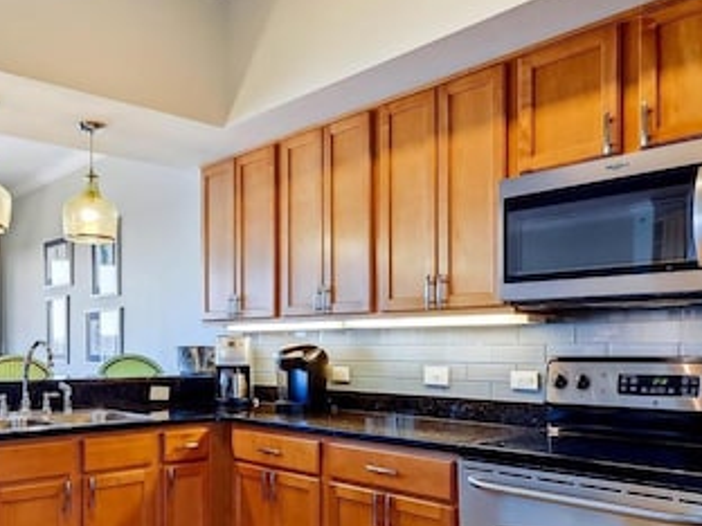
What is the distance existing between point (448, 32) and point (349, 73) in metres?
0.46

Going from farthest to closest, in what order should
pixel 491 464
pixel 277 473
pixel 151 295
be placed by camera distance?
pixel 151 295 > pixel 277 473 > pixel 491 464

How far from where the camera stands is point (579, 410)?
2.69m

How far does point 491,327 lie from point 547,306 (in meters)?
0.45

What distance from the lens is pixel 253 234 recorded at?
144 inches

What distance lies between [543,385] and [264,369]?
1.69 m

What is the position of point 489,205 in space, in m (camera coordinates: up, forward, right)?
(0.20, 2.77, 0.50)

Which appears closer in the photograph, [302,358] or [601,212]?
[601,212]

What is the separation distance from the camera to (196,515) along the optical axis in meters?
3.07

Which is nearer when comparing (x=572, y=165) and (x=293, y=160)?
(x=572, y=165)

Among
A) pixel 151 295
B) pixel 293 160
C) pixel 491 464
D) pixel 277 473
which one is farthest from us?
pixel 151 295

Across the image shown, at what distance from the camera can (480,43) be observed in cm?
267

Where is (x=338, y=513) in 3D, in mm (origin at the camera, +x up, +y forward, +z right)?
(-1003, 2691, -52)

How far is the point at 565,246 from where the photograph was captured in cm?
250

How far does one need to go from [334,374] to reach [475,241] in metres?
1.17

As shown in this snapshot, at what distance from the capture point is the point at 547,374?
2767mm

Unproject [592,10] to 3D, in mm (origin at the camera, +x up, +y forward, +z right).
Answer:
(793, 2480, 746)

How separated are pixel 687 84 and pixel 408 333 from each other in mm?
1495

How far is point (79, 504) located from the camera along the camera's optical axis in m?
2.65

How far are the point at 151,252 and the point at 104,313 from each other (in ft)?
2.92

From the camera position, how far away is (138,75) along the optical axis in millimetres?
3062

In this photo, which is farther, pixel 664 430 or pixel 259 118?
pixel 259 118

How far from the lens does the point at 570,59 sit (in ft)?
8.63
